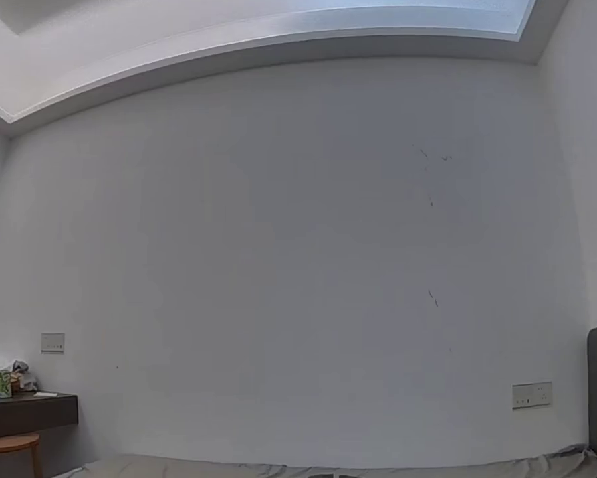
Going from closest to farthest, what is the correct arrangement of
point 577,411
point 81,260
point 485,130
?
point 577,411 < point 485,130 < point 81,260

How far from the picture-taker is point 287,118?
5.783 feet

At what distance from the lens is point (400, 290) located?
4.664ft

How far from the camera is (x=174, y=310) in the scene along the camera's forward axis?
157.0 centimetres

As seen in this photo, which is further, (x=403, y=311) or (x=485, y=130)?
(x=485, y=130)

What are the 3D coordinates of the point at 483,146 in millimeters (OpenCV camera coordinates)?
(804, -442, 1551)

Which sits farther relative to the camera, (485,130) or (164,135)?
(164,135)

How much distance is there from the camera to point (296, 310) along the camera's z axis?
1.472 m

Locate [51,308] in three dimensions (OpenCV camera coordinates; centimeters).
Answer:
(-129.3, 29.9, 171.2)

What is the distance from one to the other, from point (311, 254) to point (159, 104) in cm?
122.2

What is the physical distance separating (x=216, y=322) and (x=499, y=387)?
3.814 ft

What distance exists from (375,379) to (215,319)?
0.688 metres

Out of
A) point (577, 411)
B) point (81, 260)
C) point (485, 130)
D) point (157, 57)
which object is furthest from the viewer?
point (157, 57)

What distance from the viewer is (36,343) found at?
5.494 feet

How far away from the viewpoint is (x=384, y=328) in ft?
4.557

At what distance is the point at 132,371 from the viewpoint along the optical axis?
1.525 meters

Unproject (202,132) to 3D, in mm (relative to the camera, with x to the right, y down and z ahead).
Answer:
(-477, -535, 1830)

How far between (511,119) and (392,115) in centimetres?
57.2

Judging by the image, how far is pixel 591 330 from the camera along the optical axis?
45.47 inches

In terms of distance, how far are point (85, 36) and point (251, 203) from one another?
1634mm

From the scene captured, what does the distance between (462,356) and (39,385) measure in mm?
2041

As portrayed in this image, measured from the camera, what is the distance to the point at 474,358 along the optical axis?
1287 millimetres

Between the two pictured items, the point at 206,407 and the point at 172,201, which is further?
the point at 172,201
